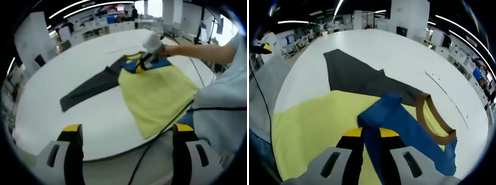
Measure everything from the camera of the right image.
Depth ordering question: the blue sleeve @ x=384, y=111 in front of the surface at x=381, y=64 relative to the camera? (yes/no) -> yes
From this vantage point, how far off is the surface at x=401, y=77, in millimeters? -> 225 millimeters
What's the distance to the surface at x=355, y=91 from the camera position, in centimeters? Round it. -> 18 centimeters
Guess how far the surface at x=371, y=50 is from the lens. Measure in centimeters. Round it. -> 35 centimeters
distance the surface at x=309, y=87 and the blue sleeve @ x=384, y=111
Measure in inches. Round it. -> 8 inches
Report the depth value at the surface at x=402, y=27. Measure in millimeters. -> 1704 millimeters
